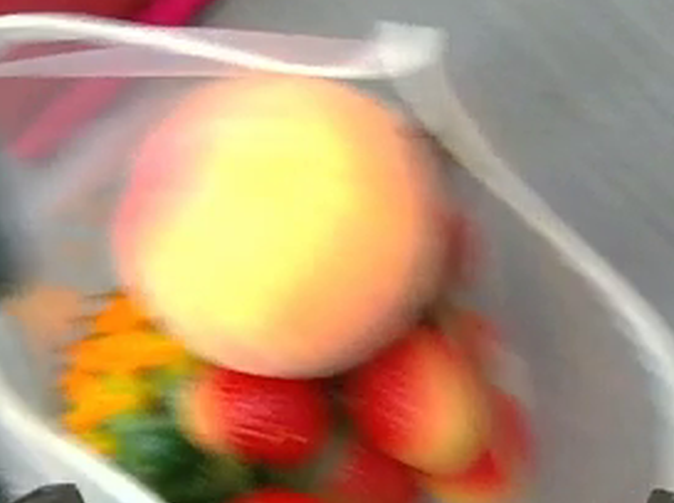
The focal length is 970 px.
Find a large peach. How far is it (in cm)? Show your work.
Location: (277, 233)
Edge pixels: (112, 226), (443, 226)
Size in the image = 443 - 112 = 331 px
True size ≈ 7.6 cm
Distance from the camera = focal length * true size / size in the image = 970 * 7.6 / 331 = 22.3 cm
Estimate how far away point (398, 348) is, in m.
0.245
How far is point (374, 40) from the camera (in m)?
0.483
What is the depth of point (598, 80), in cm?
44.6
